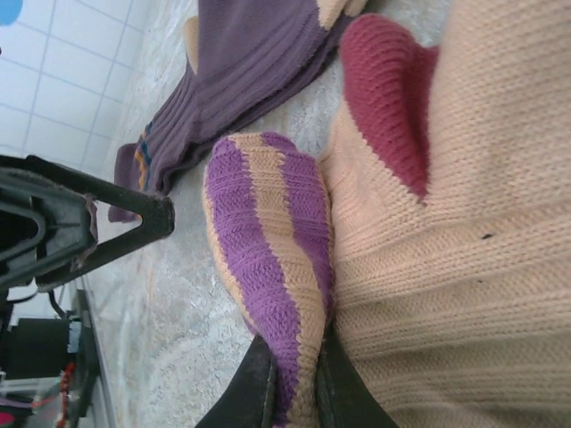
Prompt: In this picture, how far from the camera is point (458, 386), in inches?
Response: It's 2.9 inches away.

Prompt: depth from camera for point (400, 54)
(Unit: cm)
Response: The depth is 7.9 centimetres.

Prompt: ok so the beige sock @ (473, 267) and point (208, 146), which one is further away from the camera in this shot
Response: Point (208, 146), by depth.

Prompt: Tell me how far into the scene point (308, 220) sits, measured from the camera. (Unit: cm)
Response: It's roughly 9.7 centimetres from the lens.

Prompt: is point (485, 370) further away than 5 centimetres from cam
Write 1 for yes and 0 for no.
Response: 1

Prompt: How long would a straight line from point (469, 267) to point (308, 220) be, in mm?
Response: Best guess: 42 millimetres.

